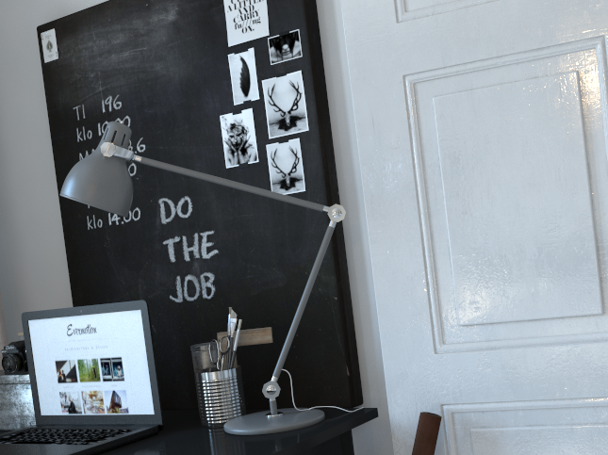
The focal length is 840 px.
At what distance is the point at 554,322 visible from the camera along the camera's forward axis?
1.69m

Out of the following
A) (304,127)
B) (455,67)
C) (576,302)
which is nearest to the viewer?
(576,302)

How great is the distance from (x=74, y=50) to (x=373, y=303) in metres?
1.18

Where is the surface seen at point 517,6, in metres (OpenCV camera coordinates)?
(0.43, -0.45, 1.71)

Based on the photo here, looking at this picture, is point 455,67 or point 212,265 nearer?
point 455,67

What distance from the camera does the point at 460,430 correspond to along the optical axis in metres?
1.78

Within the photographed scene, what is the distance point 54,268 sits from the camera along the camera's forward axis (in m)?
2.70

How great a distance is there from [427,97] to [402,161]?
145mm

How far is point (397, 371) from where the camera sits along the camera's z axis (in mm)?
1829

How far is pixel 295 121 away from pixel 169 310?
661 mm

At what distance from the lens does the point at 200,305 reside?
2.29m

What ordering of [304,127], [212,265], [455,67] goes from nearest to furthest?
[455,67], [304,127], [212,265]

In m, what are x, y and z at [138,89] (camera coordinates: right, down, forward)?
(-0.46, -0.38, 2.39)

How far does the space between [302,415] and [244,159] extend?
70 centimetres

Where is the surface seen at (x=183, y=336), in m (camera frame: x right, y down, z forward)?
(-0.33, 0.30, 2.33)

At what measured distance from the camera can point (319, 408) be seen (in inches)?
82.2

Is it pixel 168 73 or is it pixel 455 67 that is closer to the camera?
pixel 455 67

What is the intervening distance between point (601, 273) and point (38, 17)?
1898mm

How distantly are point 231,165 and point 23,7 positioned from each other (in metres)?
0.99

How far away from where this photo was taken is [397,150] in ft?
5.99

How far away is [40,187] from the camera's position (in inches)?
107

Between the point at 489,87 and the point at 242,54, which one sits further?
the point at 242,54

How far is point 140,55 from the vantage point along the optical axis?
7.81 ft
